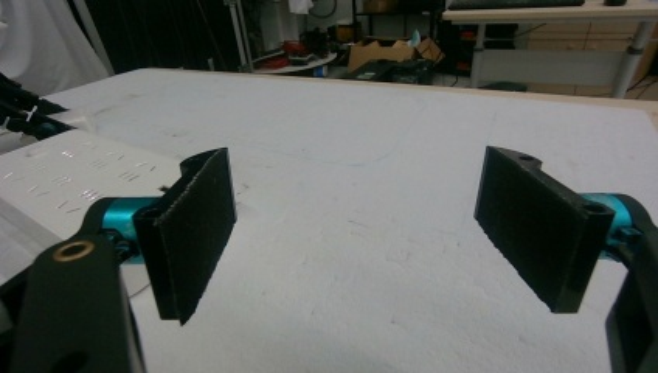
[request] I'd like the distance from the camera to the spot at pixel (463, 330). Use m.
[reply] 0.147
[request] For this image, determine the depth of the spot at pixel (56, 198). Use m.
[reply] 0.213
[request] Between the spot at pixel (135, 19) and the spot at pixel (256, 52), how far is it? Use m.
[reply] 1.251
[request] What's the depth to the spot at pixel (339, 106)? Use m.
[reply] 0.393
